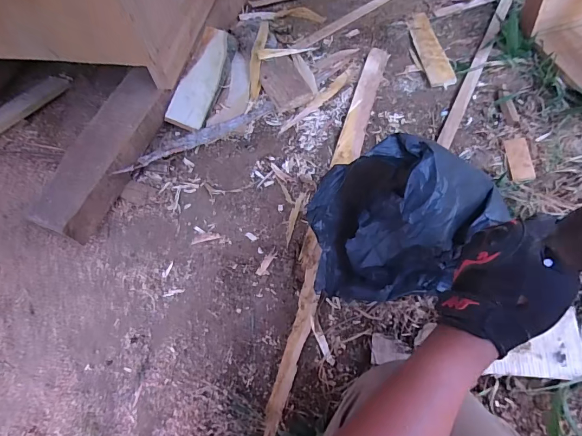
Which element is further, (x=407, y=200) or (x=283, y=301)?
(x=283, y=301)

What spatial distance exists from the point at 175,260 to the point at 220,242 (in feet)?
0.316

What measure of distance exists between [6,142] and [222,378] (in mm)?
729

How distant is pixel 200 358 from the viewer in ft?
2.140

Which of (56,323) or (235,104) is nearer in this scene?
(56,323)

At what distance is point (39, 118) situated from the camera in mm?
873

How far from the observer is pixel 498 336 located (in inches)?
11.23

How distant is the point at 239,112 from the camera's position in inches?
31.66

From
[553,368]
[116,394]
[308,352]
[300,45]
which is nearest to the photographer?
[553,368]

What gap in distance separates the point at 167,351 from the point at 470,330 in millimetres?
549

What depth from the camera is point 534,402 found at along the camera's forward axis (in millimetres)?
477

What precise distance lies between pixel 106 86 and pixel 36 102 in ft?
0.539

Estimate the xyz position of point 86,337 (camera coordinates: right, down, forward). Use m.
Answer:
(-0.392, 0.228, 0.696)

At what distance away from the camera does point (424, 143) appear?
48.2 cm

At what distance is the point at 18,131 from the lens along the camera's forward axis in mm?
844

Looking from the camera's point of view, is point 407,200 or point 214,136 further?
point 214,136

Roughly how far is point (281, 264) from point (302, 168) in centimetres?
20.3

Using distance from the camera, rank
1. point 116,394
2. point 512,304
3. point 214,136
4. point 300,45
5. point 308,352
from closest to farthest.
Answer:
point 512,304, point 308,352, point 116,394, point 214,136, point 300,45

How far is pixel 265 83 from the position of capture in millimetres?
839

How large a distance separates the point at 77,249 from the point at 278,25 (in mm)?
755

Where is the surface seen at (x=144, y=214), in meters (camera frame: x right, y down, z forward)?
(-0.299, -0.008, 0.742)

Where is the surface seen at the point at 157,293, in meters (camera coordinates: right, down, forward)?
(-0.254, 0.144, 0.690)

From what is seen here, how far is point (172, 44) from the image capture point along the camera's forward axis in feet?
2.532
